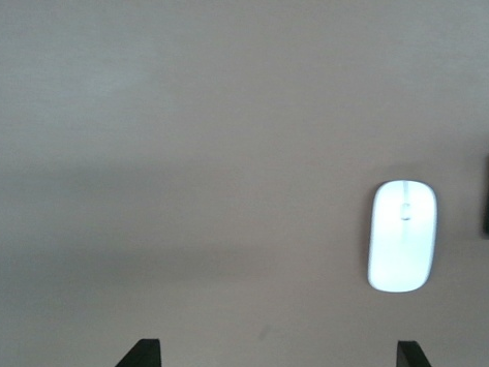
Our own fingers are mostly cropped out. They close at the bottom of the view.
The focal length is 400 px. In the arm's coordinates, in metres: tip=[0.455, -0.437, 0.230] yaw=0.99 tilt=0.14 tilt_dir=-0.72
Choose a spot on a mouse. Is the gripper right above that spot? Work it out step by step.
Mouse: pixel (402, 235)
Spot straight below the gripper: (298, 221)
Gap right in the image ≈ 0.097 m
Gap up in the image ≈ -0.008 m
Image right, in the arm's axes = (cos(yaw), sin(yaw)) = (cos(0.99), sin(0.99)) = (0.549, 0.836)
Image up, in the arm's axes = (-sin(yaw), cos(yaw)) = (-0.836, 0.549)
Move = gap right · image right + gap up · image up = 0.097 · (0.549, 0.836) + (-0.008) · (-0.836, 0.549) = (0.060, 0.077) m
Target = tip + move = (0.455, -0.437) + (0.060, 0.077) = (0.515, -0.360) m
Length of the move = √(0.060² + 0.077²) = 0.098 m
Lined up (within 0.02 m)? 0.098 ≥ 0.02, so no
